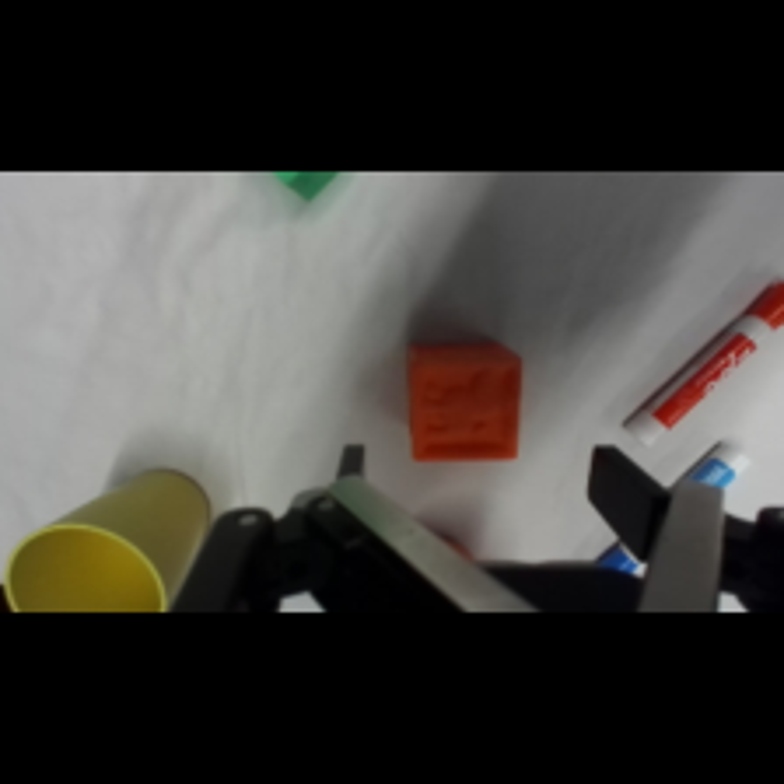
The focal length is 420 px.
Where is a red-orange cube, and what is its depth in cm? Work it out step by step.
Position in the image: (463, 400)
Edge pixels: (411, 400), (519, 400)
Span in pixels = 519 − 411 = 108 px
Physical span ≈ 5.7 cm
Depth = focal length × physical span / span in pixels = 420 × 5.7 / 108 = 22.2 cm
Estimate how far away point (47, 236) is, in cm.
24.6
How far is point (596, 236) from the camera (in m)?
0.246
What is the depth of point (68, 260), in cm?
25.0
